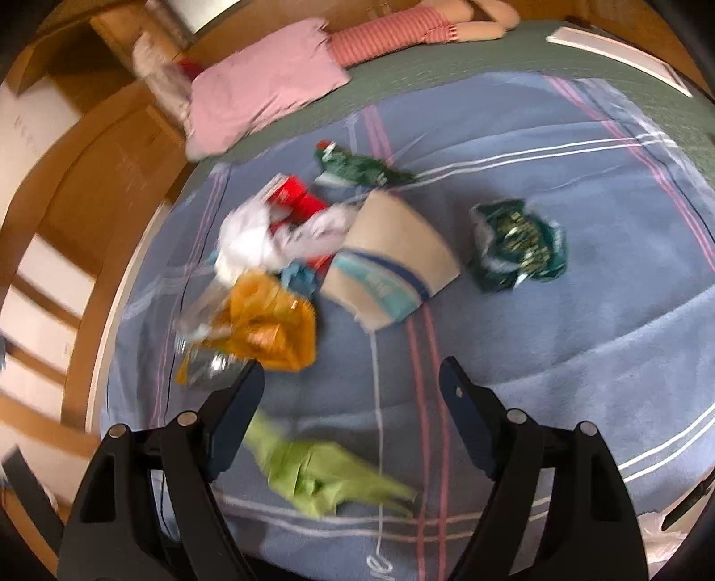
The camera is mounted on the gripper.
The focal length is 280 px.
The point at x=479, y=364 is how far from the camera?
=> 0.167 m
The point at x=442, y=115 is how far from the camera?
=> 0.328 m
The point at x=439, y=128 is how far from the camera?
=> 0.312 m
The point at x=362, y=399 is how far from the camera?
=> 0.190 m
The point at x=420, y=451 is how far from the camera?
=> 0.154 m
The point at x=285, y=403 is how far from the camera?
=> 0.213 m
